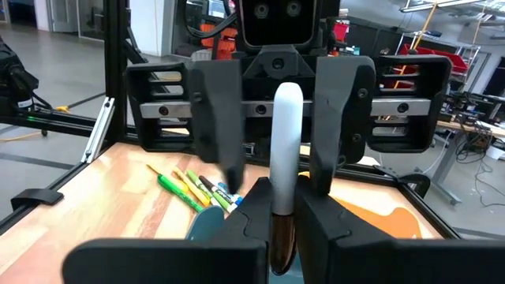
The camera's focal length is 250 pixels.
width of the white marker? (in inches)
Answer: 0.4 inches.
Please tell me how long the white marker is.
1. 2.0 inches
2. 0.4 inches
3. 4.3 inches
4. 0.9 inches
Answer: 1. 2.0 inches
How far back from the lens is the white marker?
1. 1.2 inches
2. 1.8 inches
3. 3.6 inches
4. 2.5 inches
Answer: 3. 3.6 inches
